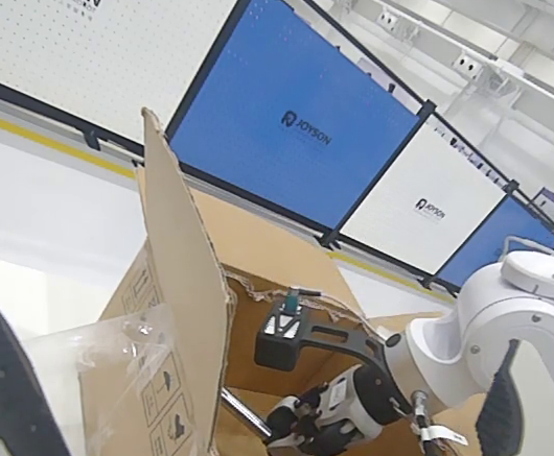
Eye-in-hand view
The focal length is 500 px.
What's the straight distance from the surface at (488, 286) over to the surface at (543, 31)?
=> 7.602 meters
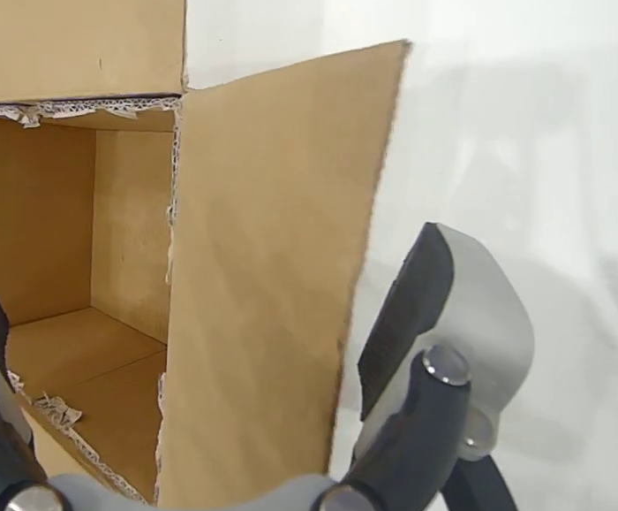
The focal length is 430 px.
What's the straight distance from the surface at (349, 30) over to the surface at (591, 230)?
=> 0.193 meters
